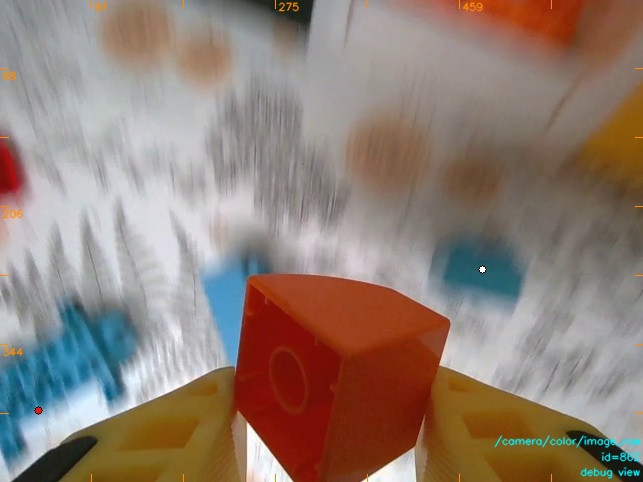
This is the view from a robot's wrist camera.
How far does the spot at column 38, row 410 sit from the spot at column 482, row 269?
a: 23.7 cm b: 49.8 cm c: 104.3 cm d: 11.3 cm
a
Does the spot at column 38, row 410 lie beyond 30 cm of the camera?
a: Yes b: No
b
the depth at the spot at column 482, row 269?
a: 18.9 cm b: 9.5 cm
a
